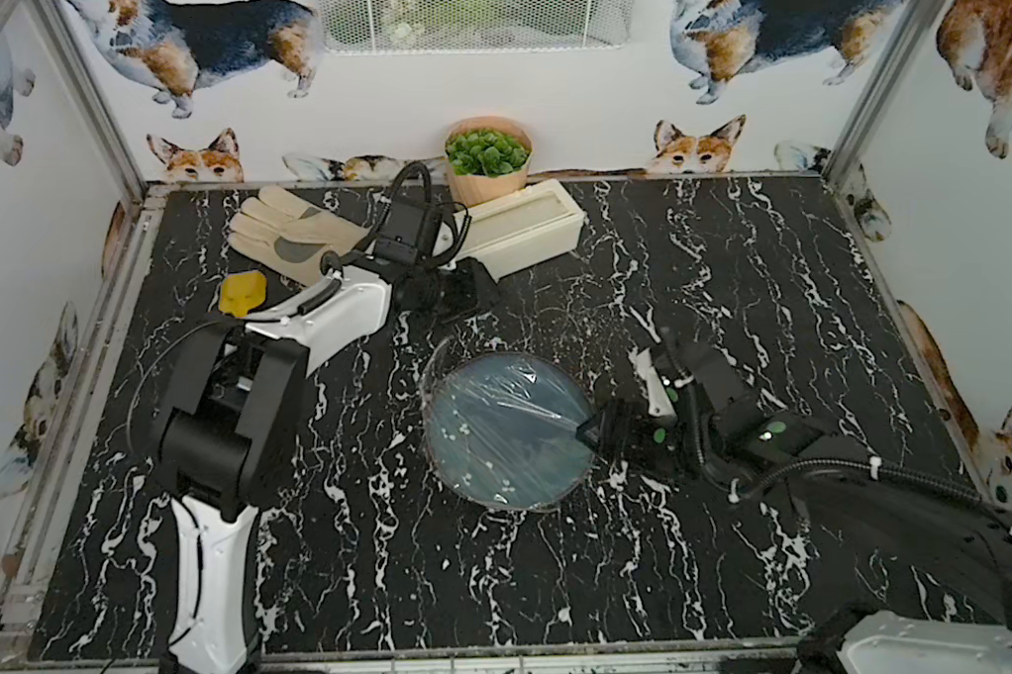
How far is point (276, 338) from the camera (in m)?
0.57
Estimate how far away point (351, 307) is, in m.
0.67
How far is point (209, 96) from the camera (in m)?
1.13
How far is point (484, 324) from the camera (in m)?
1.06
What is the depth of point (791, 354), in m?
1.02
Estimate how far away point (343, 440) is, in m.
0.95
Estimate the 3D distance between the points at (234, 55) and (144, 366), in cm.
46.2
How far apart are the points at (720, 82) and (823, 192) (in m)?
0.28
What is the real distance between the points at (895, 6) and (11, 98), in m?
1.20
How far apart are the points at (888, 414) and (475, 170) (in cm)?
64.0
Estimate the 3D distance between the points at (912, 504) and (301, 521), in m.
0.64
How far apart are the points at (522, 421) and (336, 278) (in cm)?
36.5
